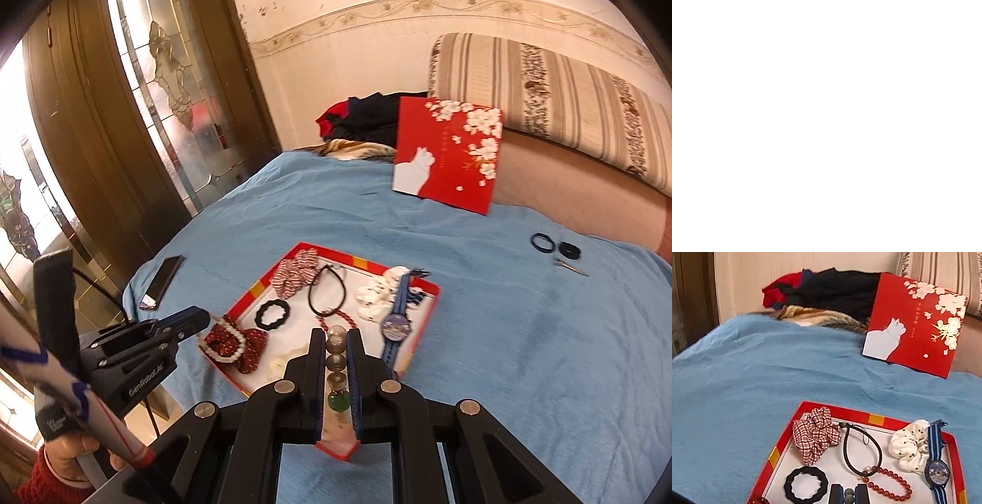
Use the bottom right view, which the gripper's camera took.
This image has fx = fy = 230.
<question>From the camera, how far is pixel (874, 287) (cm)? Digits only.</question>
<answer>78.6</answer>
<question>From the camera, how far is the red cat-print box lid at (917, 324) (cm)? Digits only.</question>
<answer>54.9</answer>
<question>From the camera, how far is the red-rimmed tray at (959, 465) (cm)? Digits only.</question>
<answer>28.2</answer>
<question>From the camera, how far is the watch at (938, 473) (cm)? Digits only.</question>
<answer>27.7</answer>
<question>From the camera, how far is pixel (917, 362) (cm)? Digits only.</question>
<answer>56.5</answer>
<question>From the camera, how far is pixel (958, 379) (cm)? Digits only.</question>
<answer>56.5</answer>
